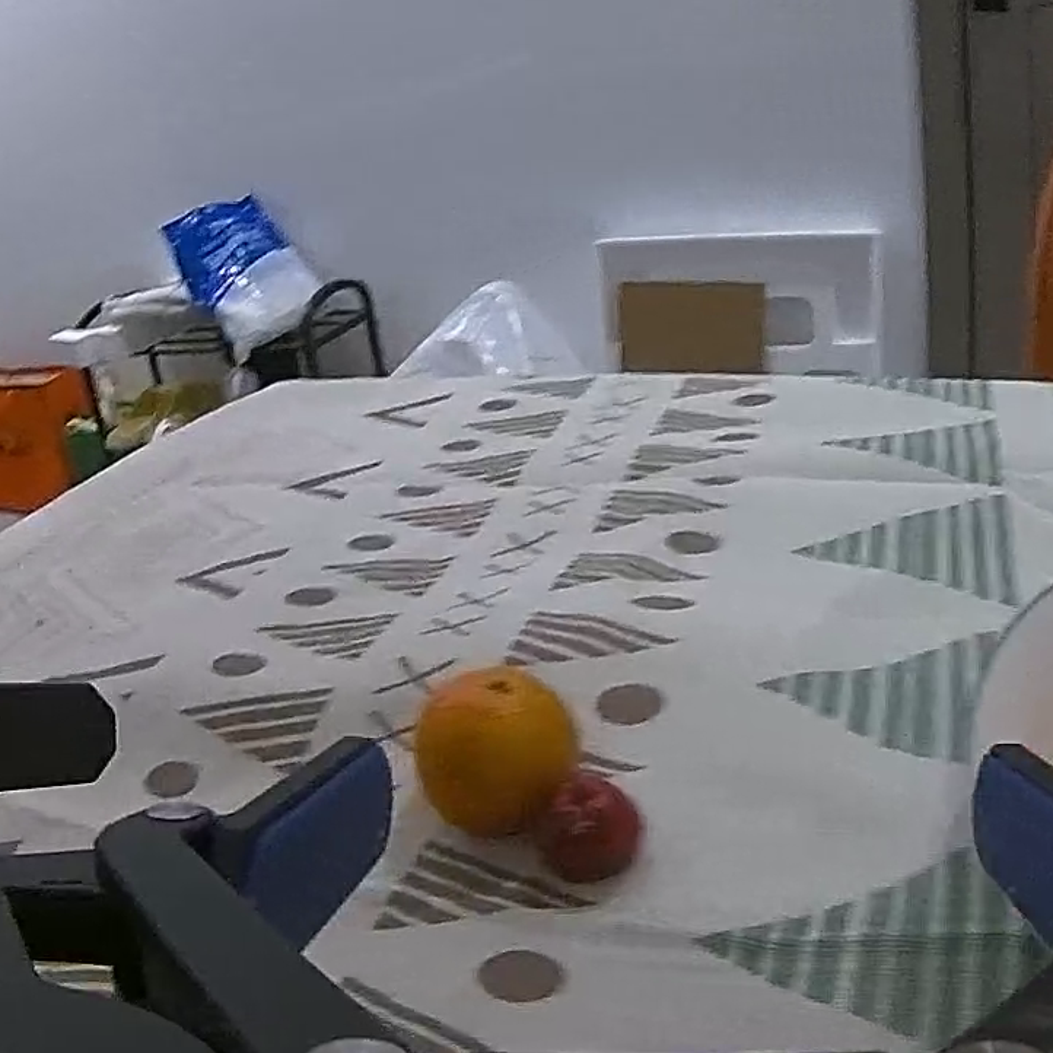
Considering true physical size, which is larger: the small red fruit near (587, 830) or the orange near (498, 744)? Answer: The orange
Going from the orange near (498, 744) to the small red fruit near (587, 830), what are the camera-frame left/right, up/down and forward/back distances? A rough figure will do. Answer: 2 centimetres right, 2 centimetres down, 1 centimetre back
